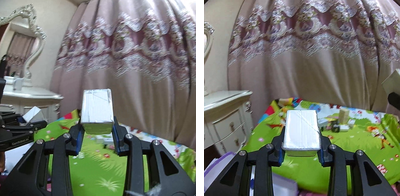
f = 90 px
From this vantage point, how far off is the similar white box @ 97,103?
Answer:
about 10.1cm
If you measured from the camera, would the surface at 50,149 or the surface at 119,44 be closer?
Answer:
the surface at 50,149
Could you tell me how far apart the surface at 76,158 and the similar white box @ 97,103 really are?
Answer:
about 37.0cm
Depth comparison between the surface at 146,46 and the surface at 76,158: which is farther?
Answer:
the surface at 146,46
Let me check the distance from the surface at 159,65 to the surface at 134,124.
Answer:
about 48.1cm
